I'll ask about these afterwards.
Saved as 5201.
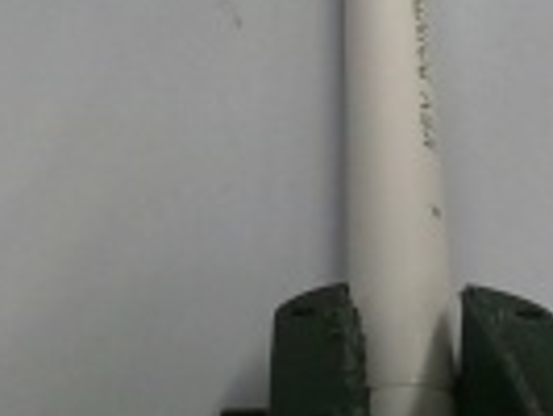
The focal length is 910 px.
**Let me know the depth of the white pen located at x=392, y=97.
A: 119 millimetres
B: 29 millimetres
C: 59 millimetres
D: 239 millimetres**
A

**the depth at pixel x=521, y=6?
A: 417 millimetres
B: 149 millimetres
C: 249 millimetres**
B

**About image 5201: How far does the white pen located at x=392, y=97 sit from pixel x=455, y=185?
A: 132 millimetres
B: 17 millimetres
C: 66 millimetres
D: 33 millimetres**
B

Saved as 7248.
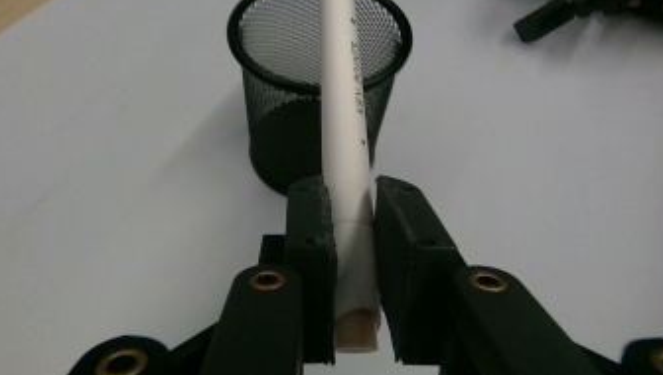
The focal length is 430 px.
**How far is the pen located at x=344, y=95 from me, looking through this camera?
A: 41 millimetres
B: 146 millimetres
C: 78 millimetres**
B

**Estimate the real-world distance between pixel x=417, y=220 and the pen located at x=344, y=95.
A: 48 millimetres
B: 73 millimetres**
B

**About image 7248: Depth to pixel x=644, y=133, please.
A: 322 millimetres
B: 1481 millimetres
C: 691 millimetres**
A

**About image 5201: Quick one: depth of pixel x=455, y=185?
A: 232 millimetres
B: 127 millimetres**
B

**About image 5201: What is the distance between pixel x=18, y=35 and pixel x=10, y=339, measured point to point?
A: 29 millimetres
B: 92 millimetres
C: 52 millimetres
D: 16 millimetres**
C

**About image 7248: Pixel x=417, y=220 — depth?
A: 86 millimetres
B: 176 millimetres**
A

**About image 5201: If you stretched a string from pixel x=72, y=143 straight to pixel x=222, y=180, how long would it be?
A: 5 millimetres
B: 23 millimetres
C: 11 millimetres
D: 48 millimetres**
B

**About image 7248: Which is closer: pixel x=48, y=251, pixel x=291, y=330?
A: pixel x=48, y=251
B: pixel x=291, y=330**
B

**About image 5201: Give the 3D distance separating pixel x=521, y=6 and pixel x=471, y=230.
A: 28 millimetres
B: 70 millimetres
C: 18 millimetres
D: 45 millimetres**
D

